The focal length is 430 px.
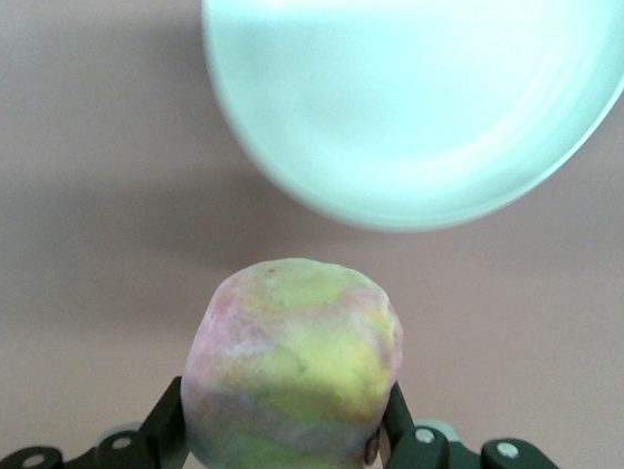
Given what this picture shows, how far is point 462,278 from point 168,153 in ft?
0.733

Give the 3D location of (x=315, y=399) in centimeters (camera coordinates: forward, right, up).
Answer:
(11.3, 0.1, -4.3)

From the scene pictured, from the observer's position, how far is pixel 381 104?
0.259 metres

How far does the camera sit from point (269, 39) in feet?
0.805

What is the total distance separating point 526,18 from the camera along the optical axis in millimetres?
232

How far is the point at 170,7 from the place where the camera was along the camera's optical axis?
246mm

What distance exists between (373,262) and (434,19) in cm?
16.0

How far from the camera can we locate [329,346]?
0.385ft

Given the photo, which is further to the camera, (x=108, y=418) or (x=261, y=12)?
(x=108, y=418)

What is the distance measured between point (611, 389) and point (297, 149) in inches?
12.58

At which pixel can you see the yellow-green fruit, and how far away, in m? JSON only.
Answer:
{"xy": [294, 374], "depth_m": 0.114}

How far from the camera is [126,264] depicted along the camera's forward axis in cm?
32.9

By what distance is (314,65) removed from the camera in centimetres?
25.1

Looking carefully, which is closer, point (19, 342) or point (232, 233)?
point (232, 233)

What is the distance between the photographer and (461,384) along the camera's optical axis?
14.06 inches

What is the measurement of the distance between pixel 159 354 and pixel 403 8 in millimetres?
319

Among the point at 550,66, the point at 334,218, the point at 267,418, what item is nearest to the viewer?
the point at 267,418

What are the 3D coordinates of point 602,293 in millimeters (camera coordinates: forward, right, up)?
(309, 210, -42)
